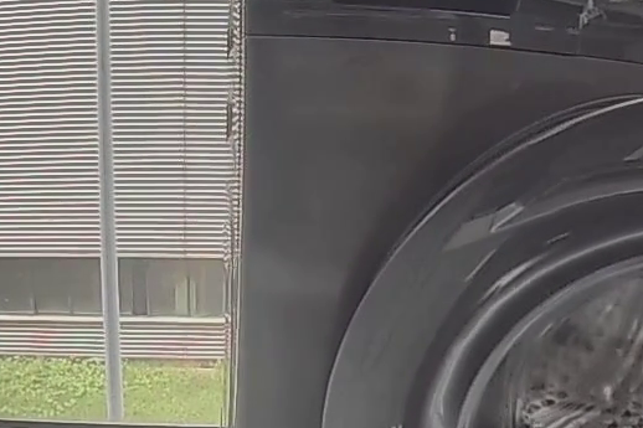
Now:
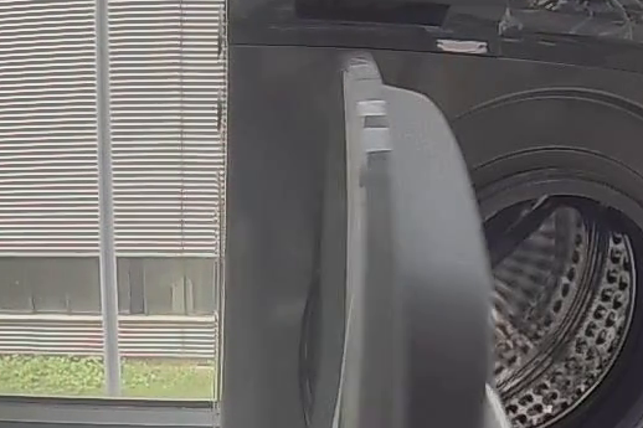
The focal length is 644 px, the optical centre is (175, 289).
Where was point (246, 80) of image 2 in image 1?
[264, 73]
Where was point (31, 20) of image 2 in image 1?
[24, 14]
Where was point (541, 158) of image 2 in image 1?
[621, 178]
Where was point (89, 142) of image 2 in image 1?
[87, 147]
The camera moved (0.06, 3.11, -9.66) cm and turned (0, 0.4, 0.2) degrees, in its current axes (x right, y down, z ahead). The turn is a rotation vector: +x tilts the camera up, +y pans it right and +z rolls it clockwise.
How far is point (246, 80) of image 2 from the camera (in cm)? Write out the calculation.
In image 1: (264, 73)
Lens distortion: too large to triangulate
Depth ≈ 47.8 cm
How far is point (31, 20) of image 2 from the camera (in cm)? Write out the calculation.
In image 1: (24, 14)
Lens distortion: too large to triangulate
Depth ≈ 108.8 cm
